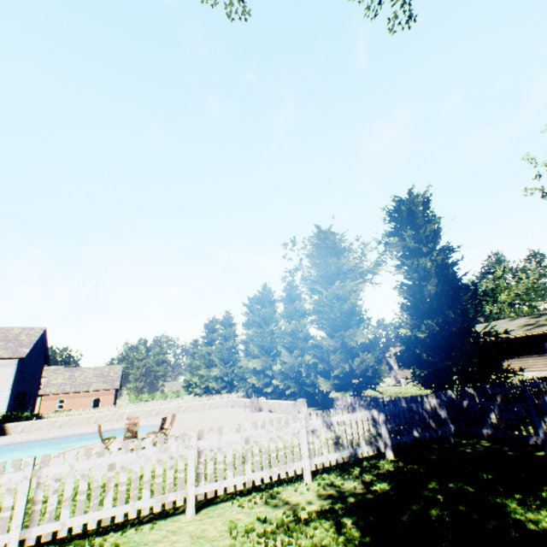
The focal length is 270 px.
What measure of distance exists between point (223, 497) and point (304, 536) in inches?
102

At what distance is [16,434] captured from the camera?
2147 cm

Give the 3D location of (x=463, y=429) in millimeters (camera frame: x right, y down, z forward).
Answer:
(6285, 5155, 9039)

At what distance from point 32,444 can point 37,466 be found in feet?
39.2

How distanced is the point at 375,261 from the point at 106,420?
3717 centimetres

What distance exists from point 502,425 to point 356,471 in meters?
4.79

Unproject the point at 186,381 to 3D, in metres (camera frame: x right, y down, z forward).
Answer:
(-17.75, 22.13, 55.97)

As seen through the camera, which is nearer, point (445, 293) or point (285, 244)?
point (445, 293)

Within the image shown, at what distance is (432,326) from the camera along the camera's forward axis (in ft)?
44.4

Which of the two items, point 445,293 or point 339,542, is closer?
point 339,542

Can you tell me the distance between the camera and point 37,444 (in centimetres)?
1861

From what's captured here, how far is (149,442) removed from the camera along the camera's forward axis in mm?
5430

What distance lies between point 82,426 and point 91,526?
77.4ft

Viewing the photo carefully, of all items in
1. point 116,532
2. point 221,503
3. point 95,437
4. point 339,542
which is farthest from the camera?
point 95,437

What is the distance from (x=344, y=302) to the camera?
18.4 metres

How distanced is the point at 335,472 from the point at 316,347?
13200 mm

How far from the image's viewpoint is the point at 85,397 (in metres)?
46.6

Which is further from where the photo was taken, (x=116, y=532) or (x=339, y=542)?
(x=116, y=532)

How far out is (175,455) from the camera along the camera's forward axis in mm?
9867

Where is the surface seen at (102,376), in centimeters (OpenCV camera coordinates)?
(-3180, 1911, 5075)

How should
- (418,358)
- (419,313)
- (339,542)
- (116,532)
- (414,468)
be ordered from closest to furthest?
(339,542) → (116,532) → (414,468) → (418,358) → (419,313)

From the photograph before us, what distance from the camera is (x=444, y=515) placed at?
4469 millimetres

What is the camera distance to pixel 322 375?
725 inches
